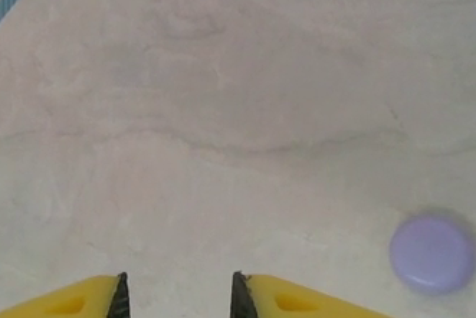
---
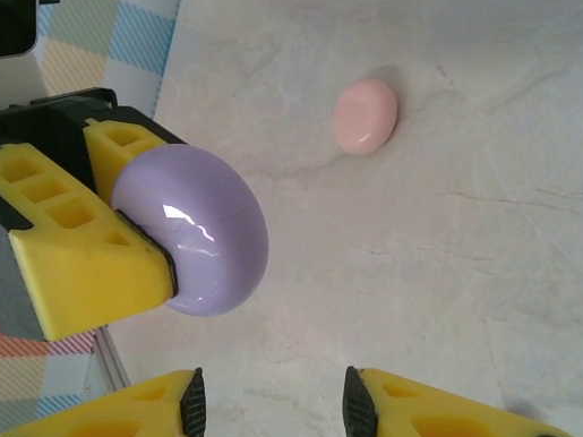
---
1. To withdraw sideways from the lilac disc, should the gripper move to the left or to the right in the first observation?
Left.
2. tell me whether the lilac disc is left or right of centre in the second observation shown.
Left.
